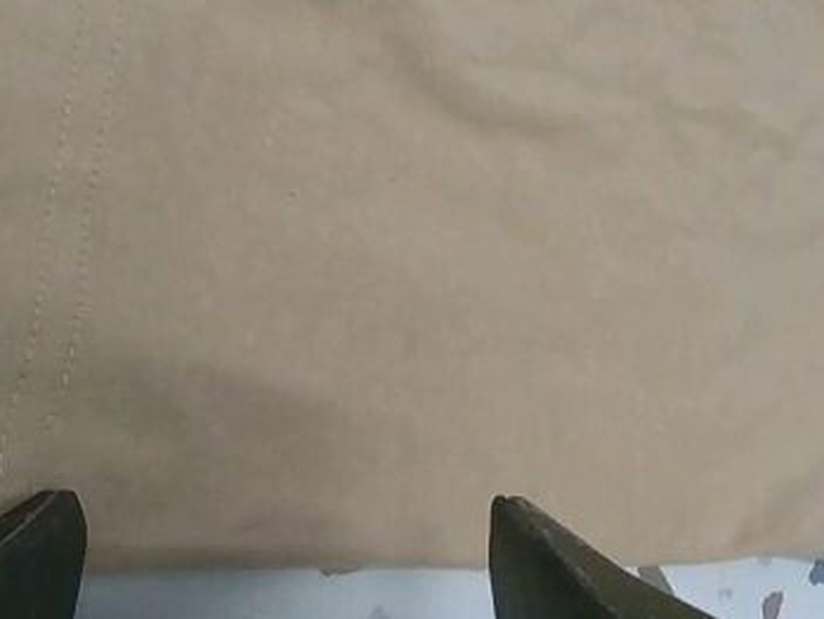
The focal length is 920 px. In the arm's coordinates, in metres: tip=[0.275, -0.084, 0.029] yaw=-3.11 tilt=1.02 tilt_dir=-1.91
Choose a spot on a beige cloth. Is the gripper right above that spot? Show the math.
Beige cloth: pixel (395, 159)
Spot straight below the gripper: (224, 509)
Error right in the picture ≈ 0.037 m
Error up in the picture ≈ 0.071 m
Picture right, in the arm's axes = (cos(yaw), sin(yaw)) = (cos(-3.11), sin(-3.11)) = (-1.000, -0.032)
Picture up, in the arm's axes = (-sin(yaw), cos(yaw)) = (0.032, -1.000)
Move = error right × picture right + error up × picture up = 0.037 × (-1.000, -0.032) + 0.071 × (0.032, -1.000) = (-0.035, -0.072) m
Goal = tip + move = (0.275, -0.084) + (-0.035, -0.072) = (0.240, -0.156) m
Length of the move = √((-0.035)² + (-0.072)²) = 0.080 m
Lined up (within 0.02 m)? 0.080 ≥ 0.02, so no
